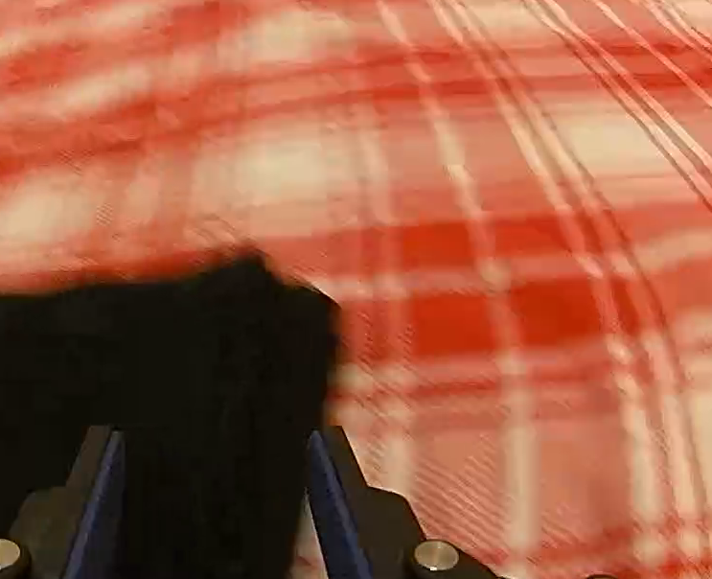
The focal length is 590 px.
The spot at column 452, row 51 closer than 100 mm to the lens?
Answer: no
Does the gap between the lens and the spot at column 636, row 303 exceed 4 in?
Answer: yes
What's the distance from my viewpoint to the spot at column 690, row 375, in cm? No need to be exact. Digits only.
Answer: 17
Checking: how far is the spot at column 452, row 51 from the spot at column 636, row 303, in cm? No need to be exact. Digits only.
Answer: 22
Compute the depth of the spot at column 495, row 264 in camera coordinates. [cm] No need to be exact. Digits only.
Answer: 23
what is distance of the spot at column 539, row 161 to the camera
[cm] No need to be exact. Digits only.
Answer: 27
